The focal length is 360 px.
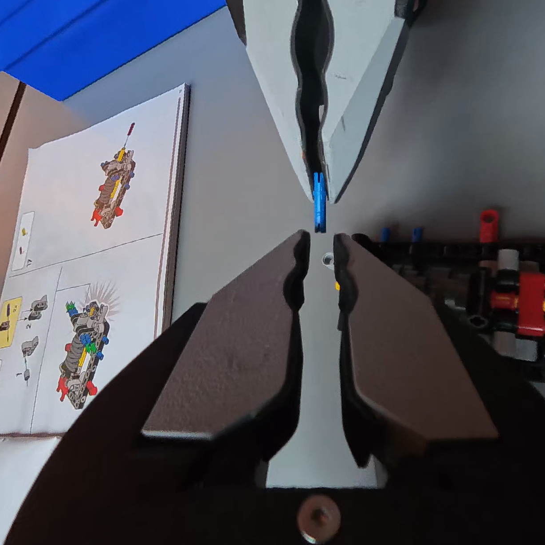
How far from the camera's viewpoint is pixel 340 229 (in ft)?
0.643

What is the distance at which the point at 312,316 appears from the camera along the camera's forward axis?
0.626 feet

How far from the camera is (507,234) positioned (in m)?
0.149

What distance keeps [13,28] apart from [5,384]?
290 mm

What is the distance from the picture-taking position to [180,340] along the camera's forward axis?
0.088m

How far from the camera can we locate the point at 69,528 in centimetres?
5.7

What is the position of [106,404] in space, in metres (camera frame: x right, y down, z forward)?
(-0.031, 0.026, 0.075)

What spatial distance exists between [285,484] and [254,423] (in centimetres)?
13.0

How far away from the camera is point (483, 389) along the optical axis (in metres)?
0.067

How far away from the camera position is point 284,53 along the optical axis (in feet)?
0.428

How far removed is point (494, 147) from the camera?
0.532ft

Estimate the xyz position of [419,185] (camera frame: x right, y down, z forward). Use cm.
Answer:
(7.9, -4.6, 17.8)

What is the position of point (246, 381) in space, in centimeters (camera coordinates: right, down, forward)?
(-0.4, 2.3, 7.6)

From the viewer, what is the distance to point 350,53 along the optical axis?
0.117 meters

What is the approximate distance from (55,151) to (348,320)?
383mm
